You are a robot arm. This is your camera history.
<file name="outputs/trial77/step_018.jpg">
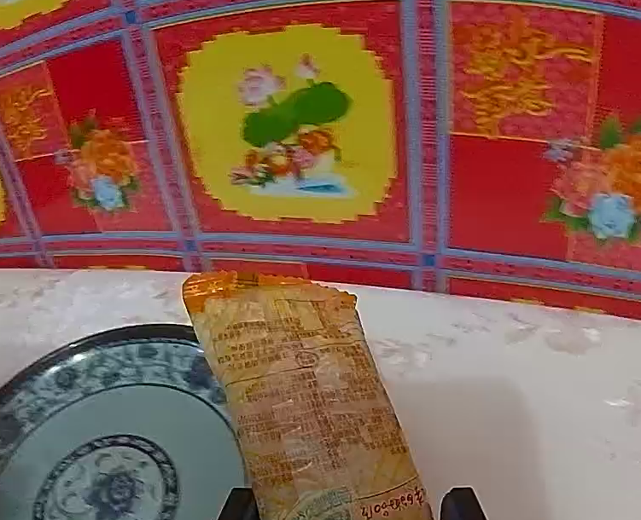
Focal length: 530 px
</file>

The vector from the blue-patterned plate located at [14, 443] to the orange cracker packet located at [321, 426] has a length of 17.6 cm.
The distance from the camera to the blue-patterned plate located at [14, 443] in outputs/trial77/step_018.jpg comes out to 20.6 cm.
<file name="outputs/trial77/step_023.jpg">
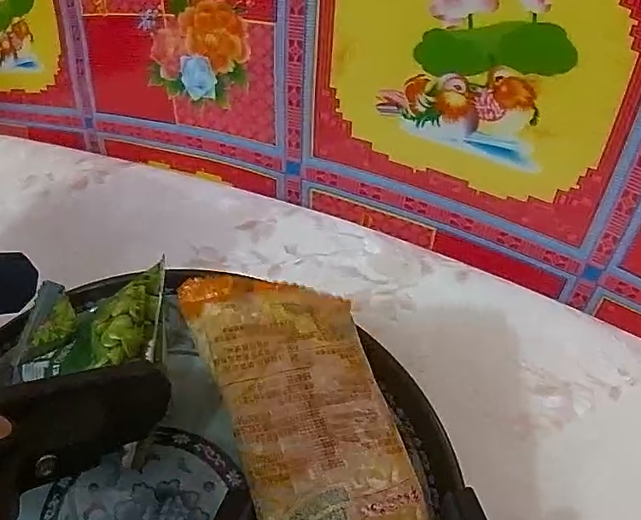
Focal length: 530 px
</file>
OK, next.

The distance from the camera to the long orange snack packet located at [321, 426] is 11.8 cm.
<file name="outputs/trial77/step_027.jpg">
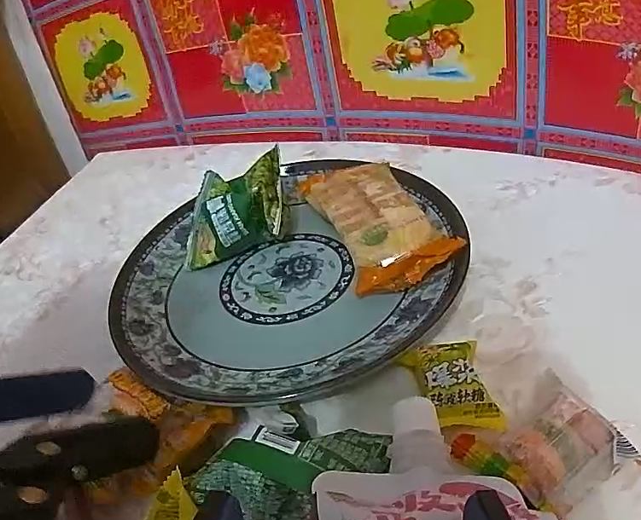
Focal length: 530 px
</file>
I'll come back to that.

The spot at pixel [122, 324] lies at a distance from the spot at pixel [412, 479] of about 16.2 cm.
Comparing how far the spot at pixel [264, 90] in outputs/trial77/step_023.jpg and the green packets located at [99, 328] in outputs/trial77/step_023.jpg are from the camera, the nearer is the green packets located at [99, 328] in outputs/trial77/step_023.jpg.
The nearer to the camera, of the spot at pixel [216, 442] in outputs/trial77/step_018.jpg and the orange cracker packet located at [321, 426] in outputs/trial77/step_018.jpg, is the orange cracker packet located at [321, 426] in outputs/trial77/step_018.jpg.
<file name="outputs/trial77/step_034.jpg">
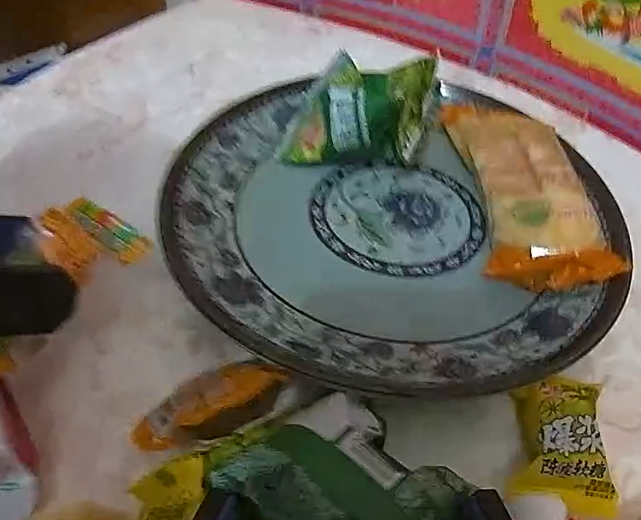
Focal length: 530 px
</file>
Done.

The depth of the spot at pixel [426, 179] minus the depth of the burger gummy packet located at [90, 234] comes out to 6.8 cm.
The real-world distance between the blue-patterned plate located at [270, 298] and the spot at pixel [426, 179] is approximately 8.9 cm.
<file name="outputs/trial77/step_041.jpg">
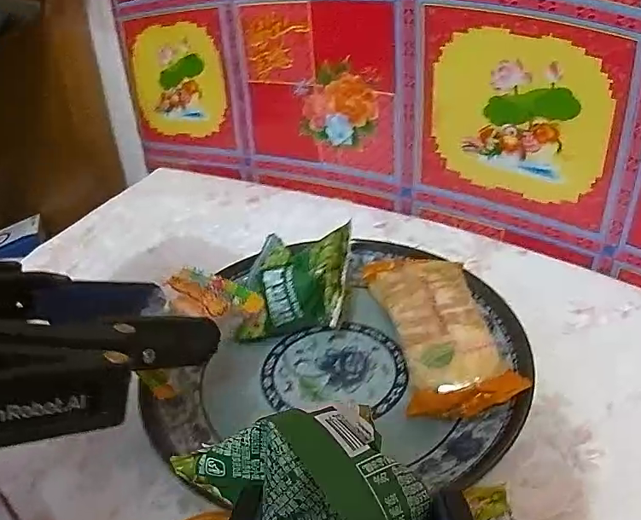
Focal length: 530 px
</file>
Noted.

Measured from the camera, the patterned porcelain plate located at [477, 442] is 18.9 cm away.
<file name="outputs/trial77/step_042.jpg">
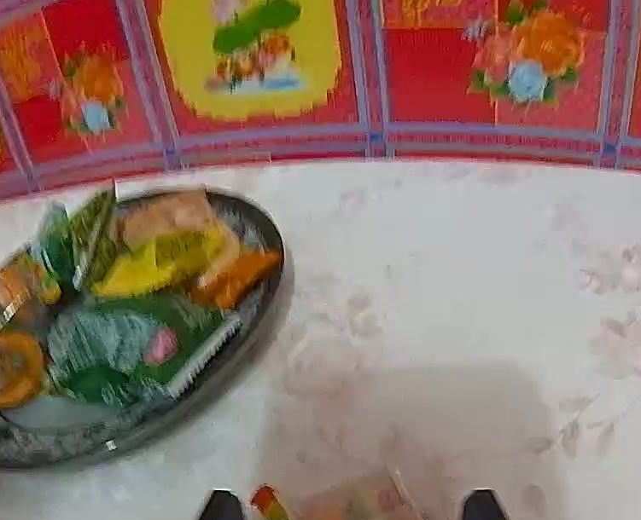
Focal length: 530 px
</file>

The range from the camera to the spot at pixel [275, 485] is 14.9 cm.
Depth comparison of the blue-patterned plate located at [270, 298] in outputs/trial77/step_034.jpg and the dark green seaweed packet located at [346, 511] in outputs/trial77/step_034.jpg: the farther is the blue-patterned plate.
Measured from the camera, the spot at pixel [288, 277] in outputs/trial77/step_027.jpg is 25.8 cm away.
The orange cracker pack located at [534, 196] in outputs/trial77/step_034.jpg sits 17.6 cm from the camera.
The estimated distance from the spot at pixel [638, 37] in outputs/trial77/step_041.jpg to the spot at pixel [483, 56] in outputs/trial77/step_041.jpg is 9.5 cm.
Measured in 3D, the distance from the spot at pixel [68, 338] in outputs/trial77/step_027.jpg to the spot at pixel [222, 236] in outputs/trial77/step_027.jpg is 10.3 cm.
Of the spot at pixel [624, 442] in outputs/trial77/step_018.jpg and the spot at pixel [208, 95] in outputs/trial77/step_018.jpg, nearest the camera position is the spot at pixel [624, 442] in outputs/trial77/step_018.jpg.
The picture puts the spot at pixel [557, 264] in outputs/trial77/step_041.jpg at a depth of 30.2 cm.
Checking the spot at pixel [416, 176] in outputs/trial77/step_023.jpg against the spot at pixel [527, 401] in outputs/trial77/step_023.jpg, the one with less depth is the spot at pixel [527, 401] in outputs/trial77/step_023.jpg.
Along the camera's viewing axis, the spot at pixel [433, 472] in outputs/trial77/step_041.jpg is 18.1 cm out.
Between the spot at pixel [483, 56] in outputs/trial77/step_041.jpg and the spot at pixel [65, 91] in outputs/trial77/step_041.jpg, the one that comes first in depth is the spot at pixel [483, 56] in outputs/trial77/step_041.jpg.
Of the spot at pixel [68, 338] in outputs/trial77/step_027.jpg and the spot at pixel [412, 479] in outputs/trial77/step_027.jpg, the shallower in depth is the spot at pixel [412, 479] in outputs/trial77/step_027.jpg.
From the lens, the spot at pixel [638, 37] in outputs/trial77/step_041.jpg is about 23.0 cm away.
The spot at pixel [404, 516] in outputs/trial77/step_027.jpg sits 11.7 cm from the camera.
